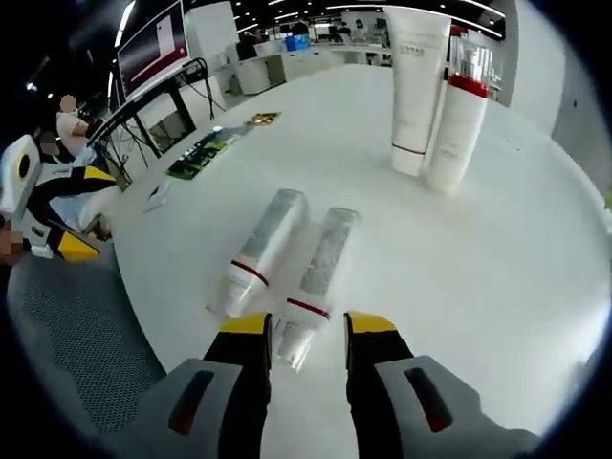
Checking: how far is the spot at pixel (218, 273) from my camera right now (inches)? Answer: 6.6 in.
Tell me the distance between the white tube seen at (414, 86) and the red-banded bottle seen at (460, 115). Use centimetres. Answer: 4.8 cm.
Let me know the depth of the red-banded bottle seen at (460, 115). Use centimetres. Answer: 11.3 cm.
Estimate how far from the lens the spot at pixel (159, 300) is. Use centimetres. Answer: 15.5 cm.
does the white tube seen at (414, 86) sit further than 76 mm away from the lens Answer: Yes.
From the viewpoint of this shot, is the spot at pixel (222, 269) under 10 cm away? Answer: No.
